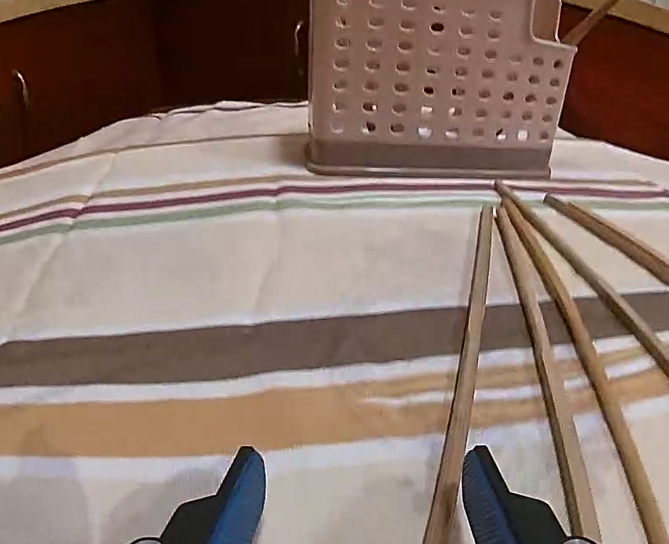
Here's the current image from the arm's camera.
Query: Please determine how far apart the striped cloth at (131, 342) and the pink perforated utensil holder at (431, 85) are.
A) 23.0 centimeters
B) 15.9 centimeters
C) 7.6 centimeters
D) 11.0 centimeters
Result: A
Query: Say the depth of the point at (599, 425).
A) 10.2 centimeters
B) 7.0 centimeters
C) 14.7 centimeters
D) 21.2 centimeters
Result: C
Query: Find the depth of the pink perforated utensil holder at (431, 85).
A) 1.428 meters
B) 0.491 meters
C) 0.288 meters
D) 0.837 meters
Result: C
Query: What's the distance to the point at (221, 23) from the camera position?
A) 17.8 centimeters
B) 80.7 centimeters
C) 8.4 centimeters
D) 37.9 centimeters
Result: B
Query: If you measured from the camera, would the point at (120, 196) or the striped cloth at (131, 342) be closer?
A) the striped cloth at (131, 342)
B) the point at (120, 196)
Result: A
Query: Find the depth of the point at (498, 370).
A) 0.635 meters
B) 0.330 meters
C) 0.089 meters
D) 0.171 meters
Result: D
